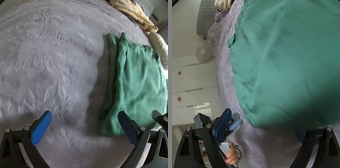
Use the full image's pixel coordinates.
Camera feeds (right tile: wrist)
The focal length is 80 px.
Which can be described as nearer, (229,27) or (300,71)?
(300,71)

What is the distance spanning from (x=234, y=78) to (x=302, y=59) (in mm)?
189

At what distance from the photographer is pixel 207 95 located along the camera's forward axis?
5.540 ft

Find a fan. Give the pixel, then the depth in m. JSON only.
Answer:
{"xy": [202, 53], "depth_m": 1.717}

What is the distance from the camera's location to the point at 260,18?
9.4cm

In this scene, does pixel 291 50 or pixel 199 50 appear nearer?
pixel 291 50

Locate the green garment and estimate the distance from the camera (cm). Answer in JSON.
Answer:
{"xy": [293, 64], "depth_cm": 7.2}

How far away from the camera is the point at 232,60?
23.1cm

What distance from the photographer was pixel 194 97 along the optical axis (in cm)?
148.0

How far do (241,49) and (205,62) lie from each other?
7.618 ft

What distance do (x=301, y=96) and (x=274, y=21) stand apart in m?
0.095

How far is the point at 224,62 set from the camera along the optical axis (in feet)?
1.226

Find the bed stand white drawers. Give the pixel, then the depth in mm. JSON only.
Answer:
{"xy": [189, 88], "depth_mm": 1467}

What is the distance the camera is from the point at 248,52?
0.145 metres

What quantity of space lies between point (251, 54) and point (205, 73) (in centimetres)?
214.5

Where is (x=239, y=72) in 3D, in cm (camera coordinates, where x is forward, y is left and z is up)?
(19.1, 4.0, 2.7)

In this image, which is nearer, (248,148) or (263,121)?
(263,121)

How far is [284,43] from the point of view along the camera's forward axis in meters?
0.077

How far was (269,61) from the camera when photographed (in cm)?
10.1

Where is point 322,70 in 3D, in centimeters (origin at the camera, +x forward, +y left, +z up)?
(4.6, -5.2, 1.1)
